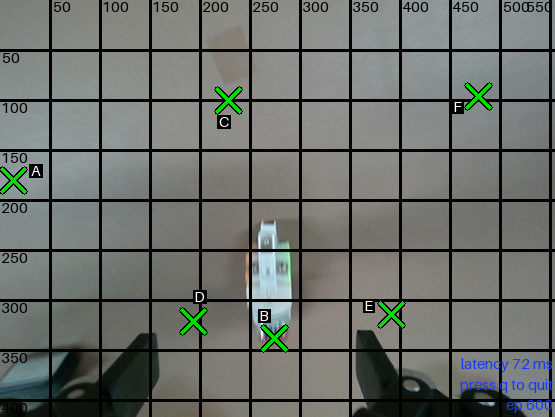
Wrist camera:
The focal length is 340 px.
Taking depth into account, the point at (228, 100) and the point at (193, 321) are 17 cm apart.
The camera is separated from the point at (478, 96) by 22 cm.
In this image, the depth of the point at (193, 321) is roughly 27 cm.
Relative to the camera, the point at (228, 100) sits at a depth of 22 cm.
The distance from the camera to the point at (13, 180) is 24 cm.
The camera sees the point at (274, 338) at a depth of 23 cm.
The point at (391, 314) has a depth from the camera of 26 cm.
